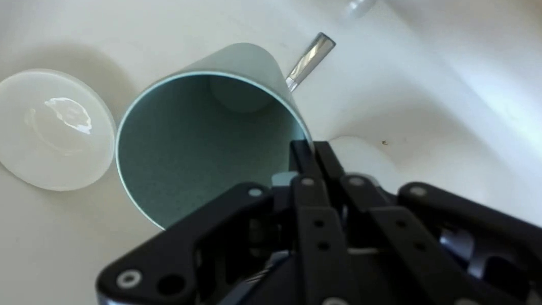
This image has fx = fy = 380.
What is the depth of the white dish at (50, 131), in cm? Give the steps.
True span: about 14.0 cm
Opposite edges: (49, 69), (49, 190)
Span in pixels = 190 - 69 = 121 px
Depth = focal length * true span / span in pixels = 380 * 14.0 / 121 = 44.0 cm
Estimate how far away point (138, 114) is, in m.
0.172
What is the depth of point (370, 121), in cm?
40.4
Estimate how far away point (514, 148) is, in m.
0.220
